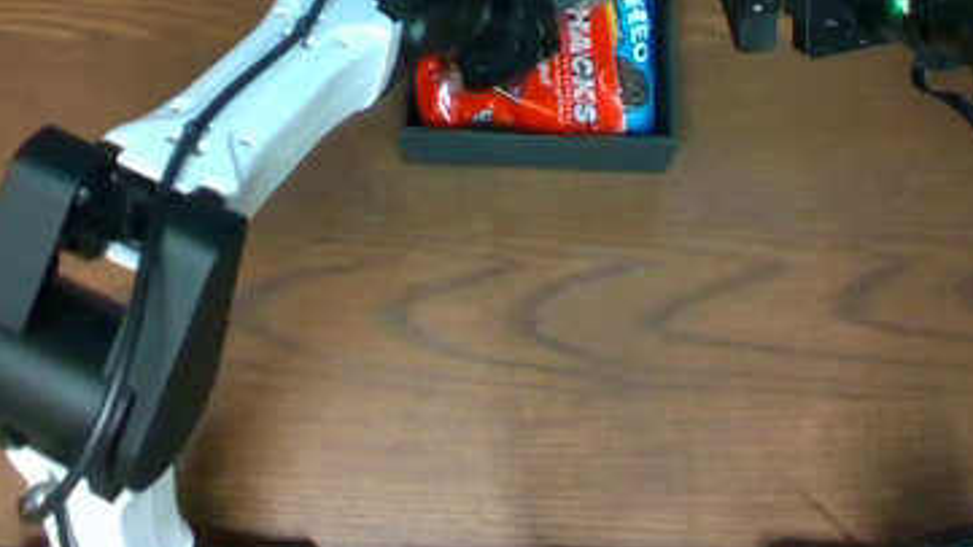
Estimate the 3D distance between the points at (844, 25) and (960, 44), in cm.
7.5
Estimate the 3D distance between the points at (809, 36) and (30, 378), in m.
0.376
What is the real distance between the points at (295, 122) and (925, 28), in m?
0.286
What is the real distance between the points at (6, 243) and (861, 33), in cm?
39.7
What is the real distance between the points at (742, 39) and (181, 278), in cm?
29.8
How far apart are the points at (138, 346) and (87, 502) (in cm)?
11.2
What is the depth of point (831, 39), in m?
0.593
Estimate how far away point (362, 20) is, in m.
0.603
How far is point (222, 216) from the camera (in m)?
0.471
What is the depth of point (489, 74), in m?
0.801
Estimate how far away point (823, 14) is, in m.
0.587
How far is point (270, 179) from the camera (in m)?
0.547
